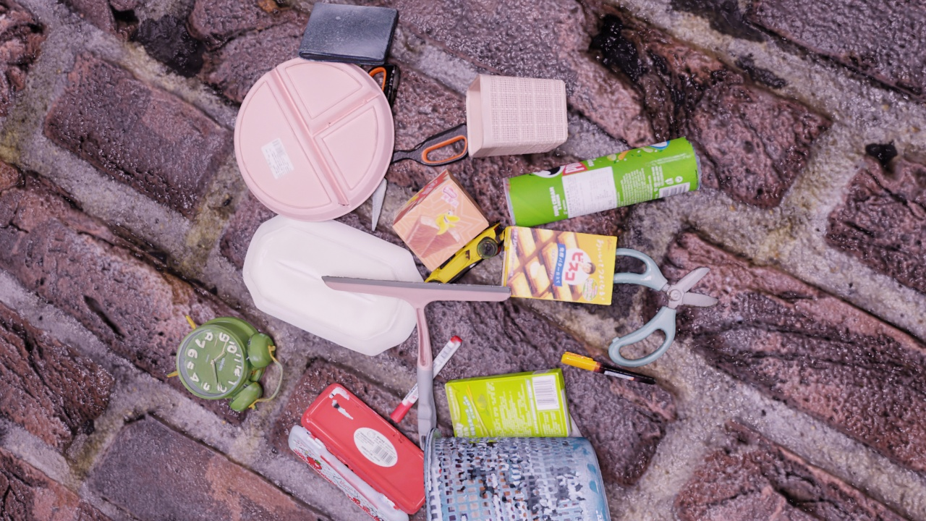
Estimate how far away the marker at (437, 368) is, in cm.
90.4
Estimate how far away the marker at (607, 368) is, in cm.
86.8
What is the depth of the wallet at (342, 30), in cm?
88.9
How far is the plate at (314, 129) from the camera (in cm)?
89.5
